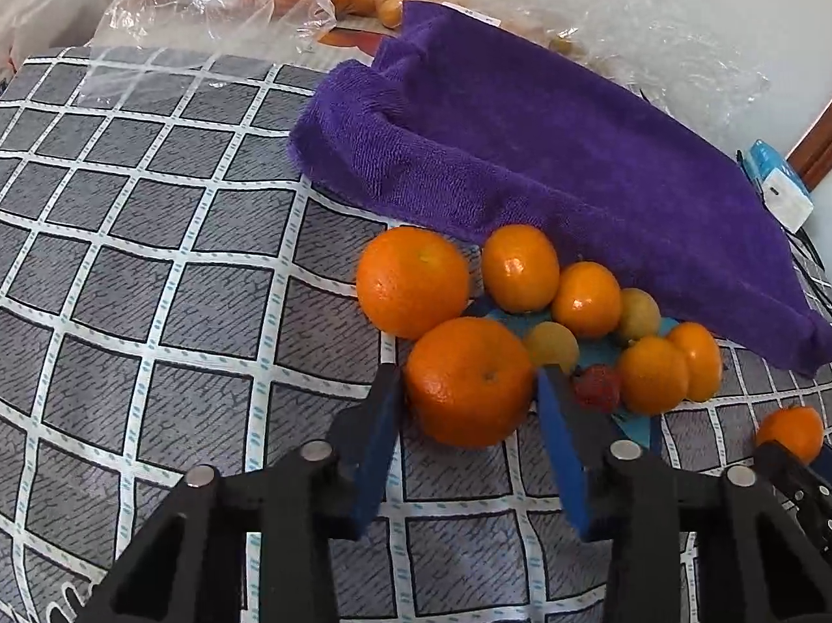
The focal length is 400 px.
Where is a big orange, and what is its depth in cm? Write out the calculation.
Location: (467, 371)
Opposite edges: (469, 317), (469, 447)
Apparent size = 447 − 317 = 130 px
Real size ≈ 3.9 cm
Depth = focal length × real size / apparent size = 400 × 3.9 / 130 = 12.0 cm
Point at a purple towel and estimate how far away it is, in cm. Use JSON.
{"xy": [470, 131], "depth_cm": 22.7}
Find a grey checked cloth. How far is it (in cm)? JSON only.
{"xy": [155, 294], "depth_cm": 10.9}
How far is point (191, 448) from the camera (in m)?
0.09
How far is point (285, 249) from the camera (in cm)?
13.5
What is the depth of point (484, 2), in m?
0.32
